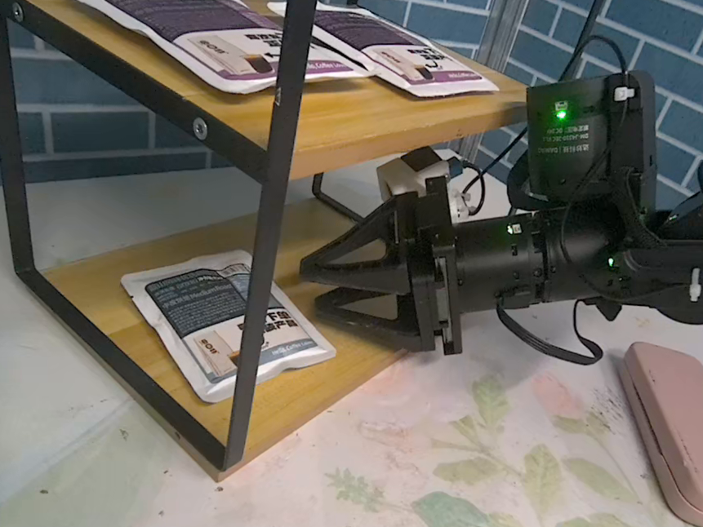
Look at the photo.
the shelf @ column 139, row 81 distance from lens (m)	0.232
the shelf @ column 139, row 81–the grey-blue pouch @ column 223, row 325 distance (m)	0.161
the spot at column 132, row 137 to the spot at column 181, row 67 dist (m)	0.334
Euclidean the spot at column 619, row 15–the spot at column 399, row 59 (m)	0.486
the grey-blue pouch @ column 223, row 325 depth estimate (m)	0.355
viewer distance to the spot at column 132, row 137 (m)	0.551
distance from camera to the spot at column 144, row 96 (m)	0.233
